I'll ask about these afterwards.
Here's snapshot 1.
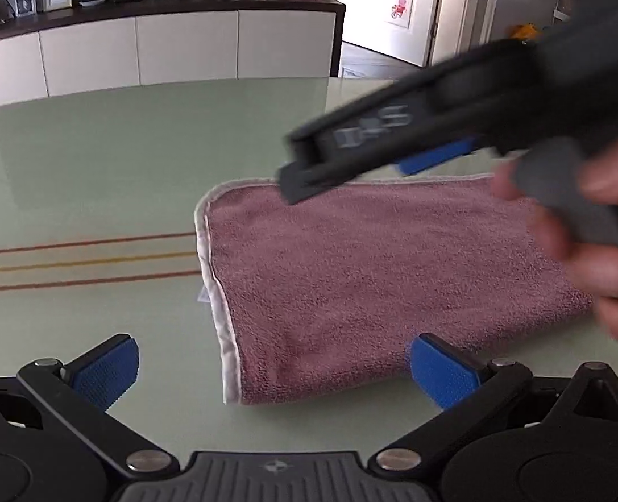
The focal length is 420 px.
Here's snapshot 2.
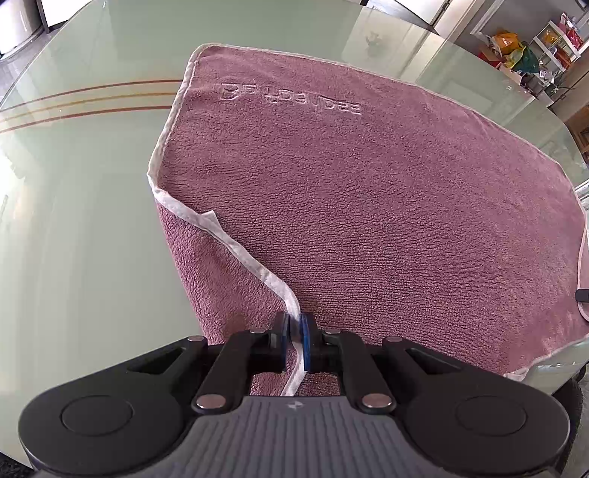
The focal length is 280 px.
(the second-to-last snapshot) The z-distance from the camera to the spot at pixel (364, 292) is 24.6 centimetres.
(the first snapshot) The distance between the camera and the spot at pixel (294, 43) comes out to 148.9 centimetres.
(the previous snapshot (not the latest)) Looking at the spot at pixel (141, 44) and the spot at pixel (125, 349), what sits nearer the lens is the spot at pixel (125, 349).
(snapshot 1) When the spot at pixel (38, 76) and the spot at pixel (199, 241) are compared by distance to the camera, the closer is the spot at pixel (199, 241).
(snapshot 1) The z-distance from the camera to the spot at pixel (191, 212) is 29.7 centimetres.
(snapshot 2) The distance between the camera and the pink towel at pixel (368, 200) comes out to 21.2 centimetres.
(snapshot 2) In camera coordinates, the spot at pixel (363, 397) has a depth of 5.9 centimetres.
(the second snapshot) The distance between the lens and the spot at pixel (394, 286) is 19.1 centimetres.
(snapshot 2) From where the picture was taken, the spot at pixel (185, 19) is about 27.1 centimetres away.
